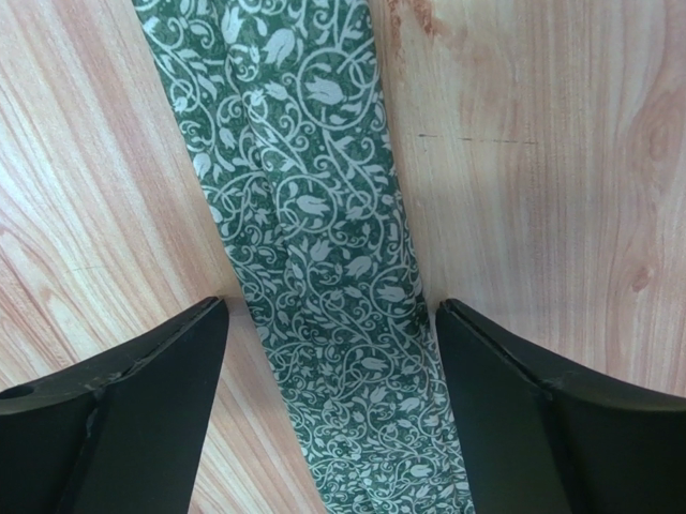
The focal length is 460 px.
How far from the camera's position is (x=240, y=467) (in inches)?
7.74

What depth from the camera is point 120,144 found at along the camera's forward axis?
0.401ft

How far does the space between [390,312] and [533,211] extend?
0.166 feet

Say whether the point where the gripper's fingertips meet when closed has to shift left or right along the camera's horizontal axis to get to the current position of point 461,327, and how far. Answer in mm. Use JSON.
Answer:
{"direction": "right", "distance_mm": 36}

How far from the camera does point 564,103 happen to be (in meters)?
0.12

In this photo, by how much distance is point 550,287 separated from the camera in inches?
5.88

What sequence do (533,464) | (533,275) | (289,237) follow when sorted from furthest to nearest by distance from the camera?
(533,275) → (289,237) → (533,464)

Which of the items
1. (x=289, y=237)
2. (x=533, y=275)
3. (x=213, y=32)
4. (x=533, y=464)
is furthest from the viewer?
(x=533, y=275)

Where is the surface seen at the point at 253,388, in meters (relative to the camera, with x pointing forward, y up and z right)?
(0.172, -0.049, -0.033)

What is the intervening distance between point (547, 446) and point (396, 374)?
7.9cm

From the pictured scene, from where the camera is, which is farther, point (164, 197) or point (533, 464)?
point (164, 197)

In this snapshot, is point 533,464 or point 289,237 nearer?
point 533,464

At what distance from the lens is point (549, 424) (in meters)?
0.07

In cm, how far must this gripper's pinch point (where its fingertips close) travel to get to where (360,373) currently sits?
2.4

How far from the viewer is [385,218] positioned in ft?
0.41

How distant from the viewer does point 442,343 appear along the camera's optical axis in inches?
5.58

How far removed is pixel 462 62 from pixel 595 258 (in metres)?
0.07

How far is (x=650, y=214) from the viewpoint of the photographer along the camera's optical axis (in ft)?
0.45

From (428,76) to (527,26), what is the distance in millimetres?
25

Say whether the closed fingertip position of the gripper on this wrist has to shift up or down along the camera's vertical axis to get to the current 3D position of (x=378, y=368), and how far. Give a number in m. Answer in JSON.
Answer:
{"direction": "down", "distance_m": 0.019}

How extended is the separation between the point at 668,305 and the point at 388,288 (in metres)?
0.10

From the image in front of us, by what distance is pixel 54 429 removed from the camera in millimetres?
60

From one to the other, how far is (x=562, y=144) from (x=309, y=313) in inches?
3.33

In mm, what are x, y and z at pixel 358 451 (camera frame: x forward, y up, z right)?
(167, -70, 6)

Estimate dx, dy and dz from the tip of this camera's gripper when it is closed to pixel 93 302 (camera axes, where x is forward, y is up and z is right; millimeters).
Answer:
(0, 2, -77)

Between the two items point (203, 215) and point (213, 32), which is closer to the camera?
point (213, 32)

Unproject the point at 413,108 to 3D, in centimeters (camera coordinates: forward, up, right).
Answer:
(11.9, 3.8, 1.8)
